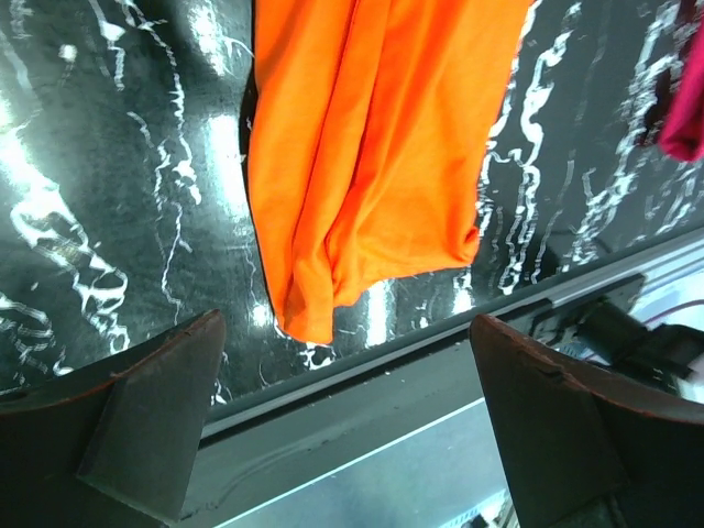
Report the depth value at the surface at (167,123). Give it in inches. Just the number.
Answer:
8.7
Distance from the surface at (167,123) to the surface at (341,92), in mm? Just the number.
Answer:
94
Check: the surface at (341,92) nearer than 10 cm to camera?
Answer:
No.
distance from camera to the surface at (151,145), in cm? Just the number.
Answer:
22.2
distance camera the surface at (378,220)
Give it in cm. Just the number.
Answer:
29.9
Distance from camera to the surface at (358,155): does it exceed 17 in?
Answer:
No.
